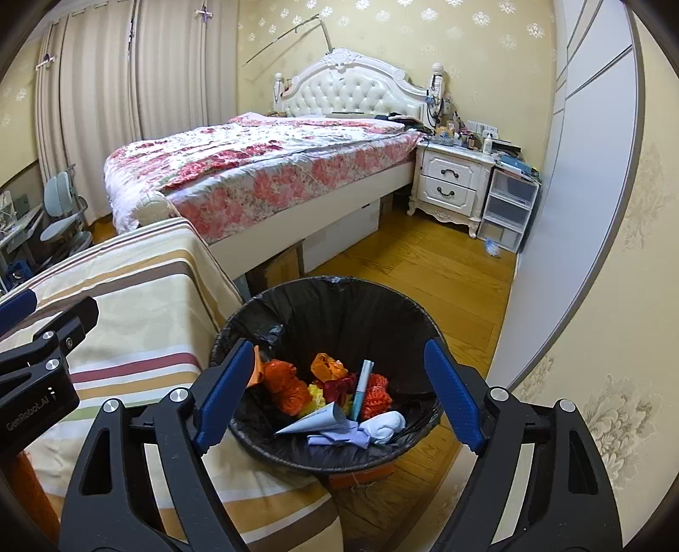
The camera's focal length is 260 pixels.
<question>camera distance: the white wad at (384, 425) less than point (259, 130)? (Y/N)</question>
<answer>Y</answer>
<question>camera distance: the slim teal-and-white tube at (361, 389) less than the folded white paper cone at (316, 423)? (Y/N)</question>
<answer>N</answer>
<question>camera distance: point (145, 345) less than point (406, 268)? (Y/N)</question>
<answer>Y</answer>
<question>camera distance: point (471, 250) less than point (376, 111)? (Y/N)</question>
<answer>Y</answer>
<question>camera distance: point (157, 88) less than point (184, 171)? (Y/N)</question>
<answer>N</answer>
